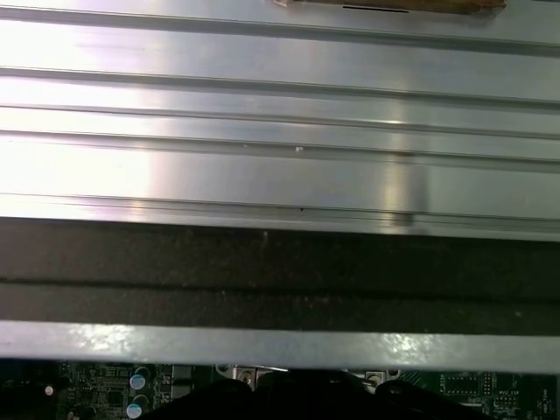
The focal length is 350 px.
Question: Tell me the distance from the viewpoint to the ribbed table at pixel [263, 105].
Answer: From the lens, the ribbed table at pixel [263, 105] is about 22.7 cm away.

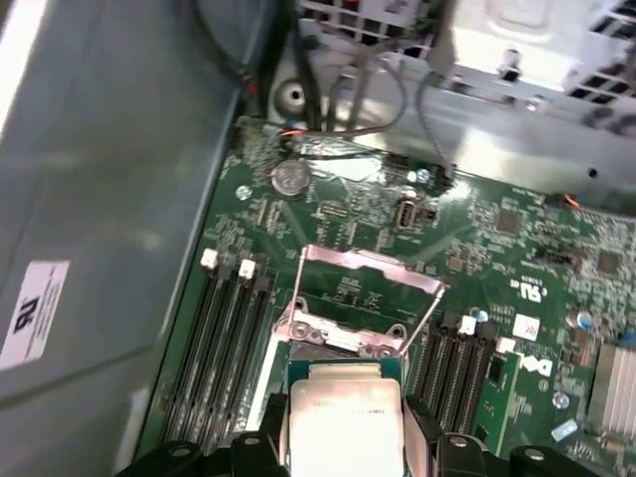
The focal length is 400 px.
Question: Tell me the distance from the viewpoint to the point at [105, 77].
Answer: From the lens, the point at [105, 77] is about 11.3 cm away.

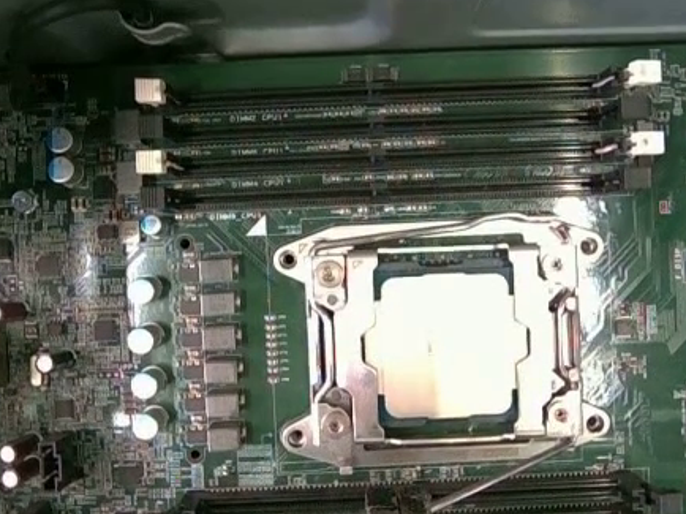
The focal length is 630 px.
Question: Tell me the distance from the viewpoint to the cpu cover at pixel [435, 340].
Answer: From the lens, the cpu cover at pixel [435, 340] is about 18.8 cm away.

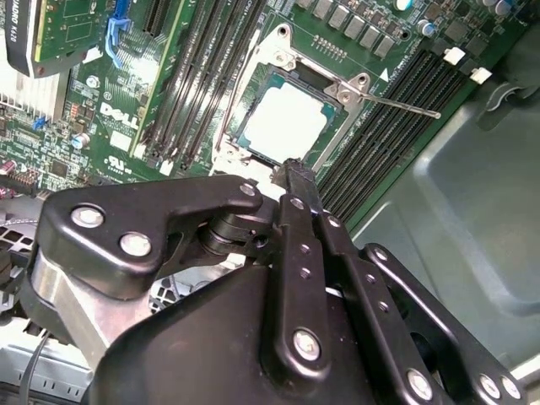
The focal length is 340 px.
Question: Tell me the distance from the viewpoint to the thin lever at pixel [405, 106].
Answer: From the lens, the thin lever at pixel [405, 106] is about 20.6 cm away.

